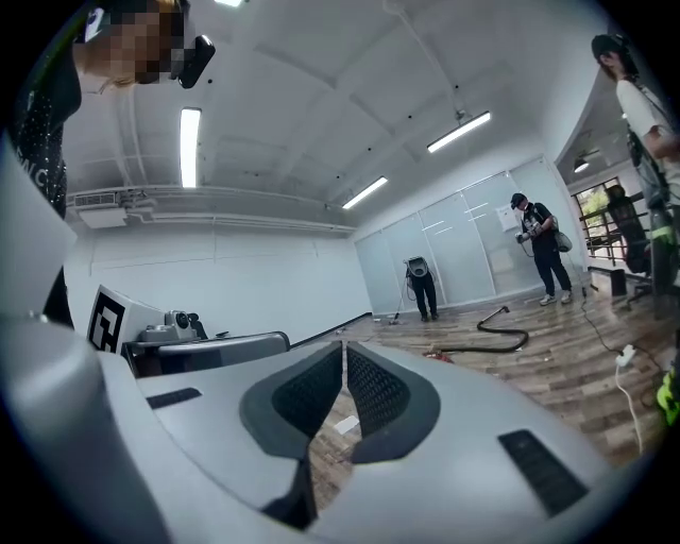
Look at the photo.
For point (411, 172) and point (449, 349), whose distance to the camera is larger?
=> point (411, 172)
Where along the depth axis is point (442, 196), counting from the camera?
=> 3.18 meters
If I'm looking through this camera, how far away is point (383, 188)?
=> 4.25 meters
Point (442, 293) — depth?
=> 3.44 meters
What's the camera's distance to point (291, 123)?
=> 2.15 meters
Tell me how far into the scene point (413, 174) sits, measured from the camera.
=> 3.57 meters
